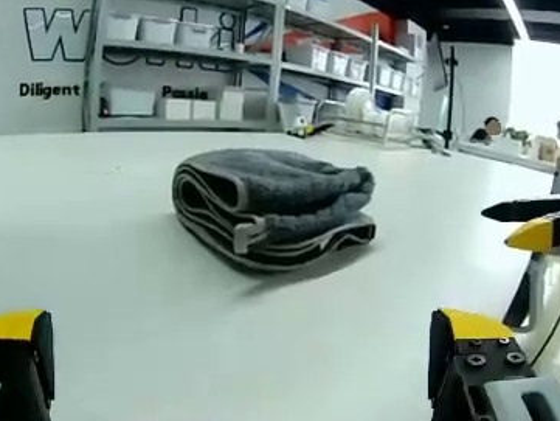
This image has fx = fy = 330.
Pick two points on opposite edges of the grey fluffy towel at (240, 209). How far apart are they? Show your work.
Physical size: about 18.7 cm
Edge pixels: (176, 209), (359, 209)
Size in the image = 359 - 176 = 183 px
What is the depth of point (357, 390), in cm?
14.1
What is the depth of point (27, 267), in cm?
22.5
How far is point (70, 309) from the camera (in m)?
0.188
